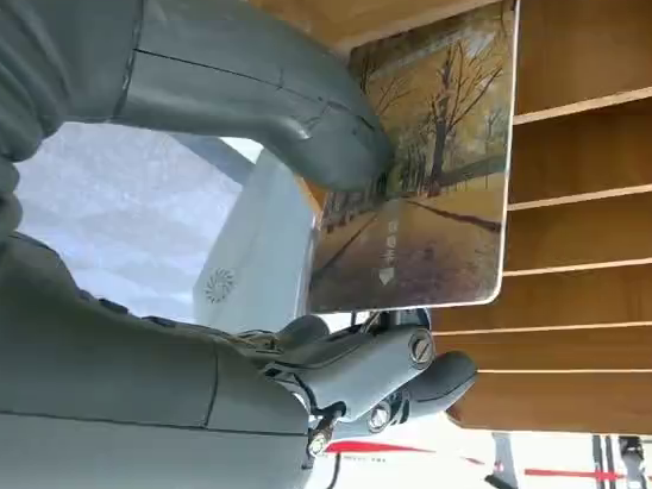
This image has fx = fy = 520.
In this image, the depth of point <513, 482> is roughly 3.087 m.
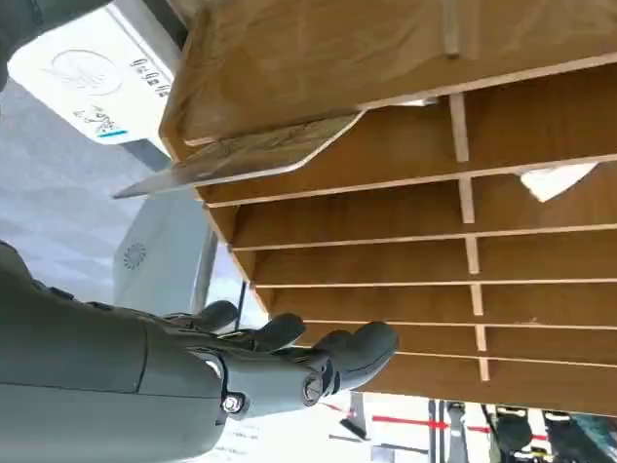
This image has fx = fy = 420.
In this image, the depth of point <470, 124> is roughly 0.143 m.
